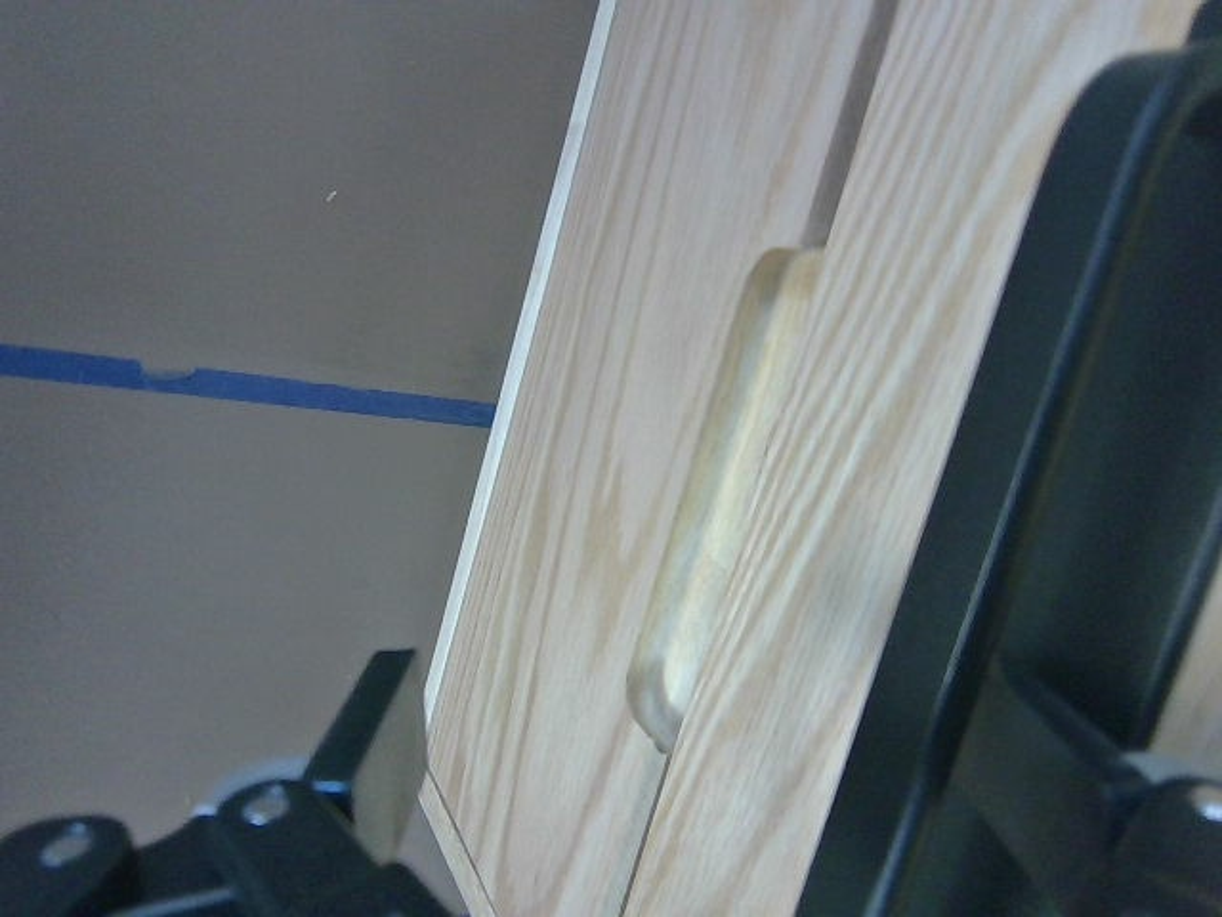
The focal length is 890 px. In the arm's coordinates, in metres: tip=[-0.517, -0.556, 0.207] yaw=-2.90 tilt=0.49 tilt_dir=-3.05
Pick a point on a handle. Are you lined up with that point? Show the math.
Handle: pixel (760, 344)
Going straight down, the gripper lands at: (411, 428)
Gap right in the picture ~ 0.050 m
Gap up in the picture ~ 0.048 m
Picture right, in the arm's axes = (cos(yaw), sin(yaw)) = (cos(-2.90), sin(-2.90)) = (-0.971, -0.239)
Picture up, in the arm's axes = (-sin(yaw), cos(yaw)) = (0.239, -0.971)
Move = gap right * picture right + gap up * picture up = 0.050 * (-0.971, -0.239) + 0.048 * (0.239, -0.971) = (-0.037, -0.059) m
New position = tip + move = (-0.517, -0.556) + (-0.037, -0.059) = (-0.554, -0.615) m
Length of the move = sqrt((-0.037)**2 + (-0.059)**2) = 0.070 m
Lined up (within 0.02 m)? 0.070 >= 0.02, so no
